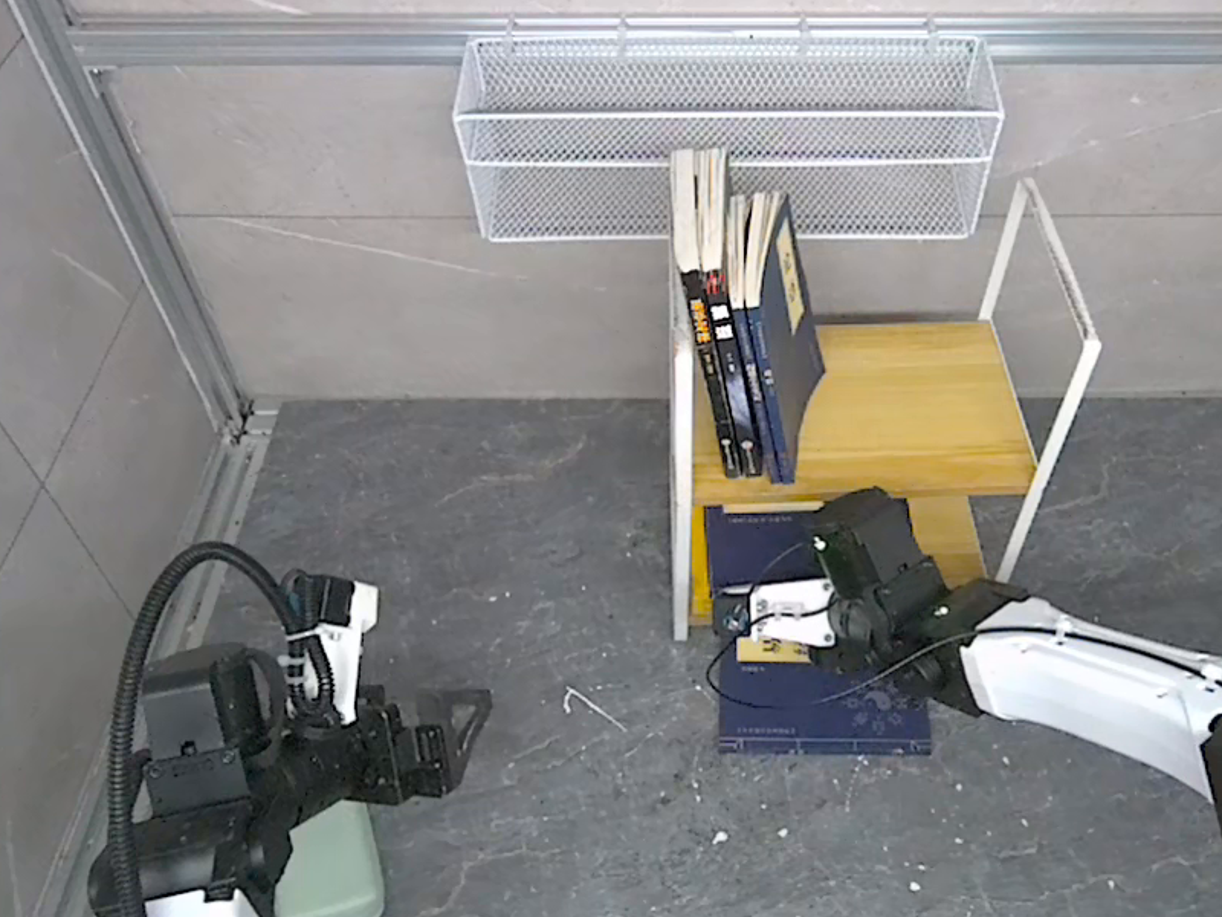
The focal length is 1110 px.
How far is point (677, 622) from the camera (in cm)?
101.4
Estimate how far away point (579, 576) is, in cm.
109.2
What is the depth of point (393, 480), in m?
1.17
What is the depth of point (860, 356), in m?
0.99
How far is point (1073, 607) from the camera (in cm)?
107.0
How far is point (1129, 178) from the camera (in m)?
1.06
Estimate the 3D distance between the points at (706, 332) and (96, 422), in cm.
61.0
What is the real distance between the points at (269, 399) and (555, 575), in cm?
42.3
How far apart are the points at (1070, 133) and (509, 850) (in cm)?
80.1
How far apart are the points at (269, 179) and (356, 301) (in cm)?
15.0
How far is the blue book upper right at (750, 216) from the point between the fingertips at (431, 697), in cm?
42.0
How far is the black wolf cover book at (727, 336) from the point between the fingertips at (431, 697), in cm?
33.4
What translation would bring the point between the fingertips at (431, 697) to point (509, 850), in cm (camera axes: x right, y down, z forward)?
3.7, 14.3, 10.4
